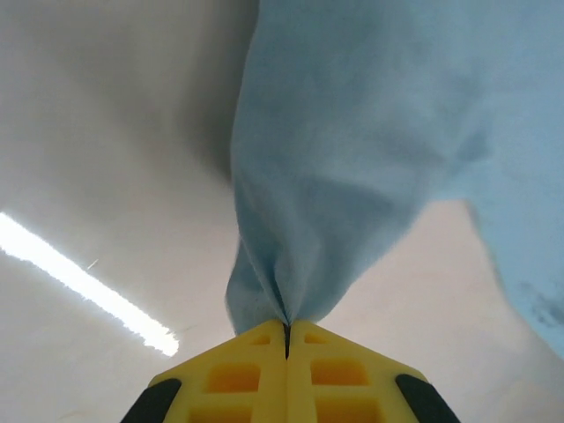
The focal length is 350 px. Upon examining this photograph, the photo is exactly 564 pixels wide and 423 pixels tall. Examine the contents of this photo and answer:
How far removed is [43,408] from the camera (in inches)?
5.60

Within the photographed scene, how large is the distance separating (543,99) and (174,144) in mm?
223

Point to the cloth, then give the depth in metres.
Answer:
(352, 176), 0.174 metres

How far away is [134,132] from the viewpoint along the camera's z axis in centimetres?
11.9

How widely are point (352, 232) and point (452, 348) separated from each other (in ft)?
0.61

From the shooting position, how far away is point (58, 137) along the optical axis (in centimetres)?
11.0

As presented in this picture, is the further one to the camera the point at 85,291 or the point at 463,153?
the point at 463,153

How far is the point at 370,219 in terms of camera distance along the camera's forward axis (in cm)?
18.8

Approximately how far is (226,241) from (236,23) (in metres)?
0.09

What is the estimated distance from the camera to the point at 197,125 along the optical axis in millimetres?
128

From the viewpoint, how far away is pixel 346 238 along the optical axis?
0.18 metres

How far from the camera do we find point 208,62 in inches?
4.79

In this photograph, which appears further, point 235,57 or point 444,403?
point 235,57

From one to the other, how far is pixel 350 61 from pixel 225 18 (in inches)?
2.30

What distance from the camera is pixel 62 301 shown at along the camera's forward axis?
13.0 centimetres

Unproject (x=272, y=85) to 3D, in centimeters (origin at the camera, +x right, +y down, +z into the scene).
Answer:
(-0.4, -5.1, 14.0)

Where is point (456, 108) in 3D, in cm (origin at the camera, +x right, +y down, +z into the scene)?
(9.4, -5.5, 18.6)

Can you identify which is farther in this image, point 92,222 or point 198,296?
point 198,296
